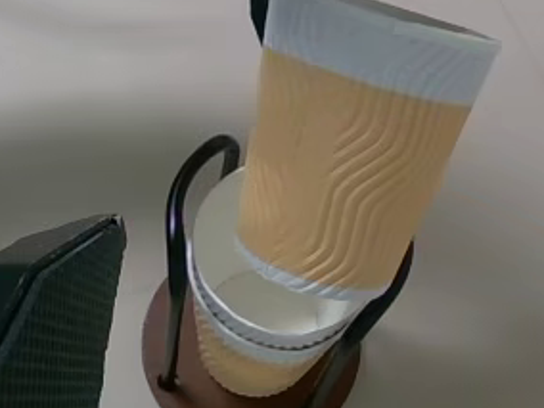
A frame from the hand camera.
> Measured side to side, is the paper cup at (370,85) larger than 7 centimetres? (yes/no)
no
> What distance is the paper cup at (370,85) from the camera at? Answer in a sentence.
Relative to the camera, the paper cup at (370,85) sits at a depth of 20.5 centimetres.
